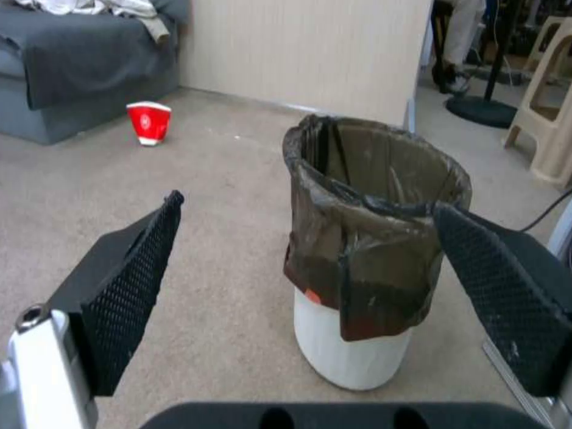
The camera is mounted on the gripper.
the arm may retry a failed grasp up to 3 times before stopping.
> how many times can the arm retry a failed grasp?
3 times
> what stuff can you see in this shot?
there's a red and white paper cup, a white bin with a dark plastic liner, a grey couch with some cloth on it, a beige plastic stool and part of a person's leg.
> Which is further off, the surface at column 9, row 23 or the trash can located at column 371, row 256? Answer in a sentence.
Of the surface at column 9, row 23 and the trash can located at column 371, row 256, the one sitting further away is the surface at column 9, row 23.
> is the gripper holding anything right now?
nothing, it's open and empty
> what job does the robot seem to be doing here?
probably picking up litter
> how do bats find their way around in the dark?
many bats use echolocation, making high-pitched calls and listening for the echoes.
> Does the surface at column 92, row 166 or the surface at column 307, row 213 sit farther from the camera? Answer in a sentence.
In terms of distance to the camera, between the surface at column 92, row 166 and the surface at column 307, row 213 the larger belongs to the surface at column 92, row 166.
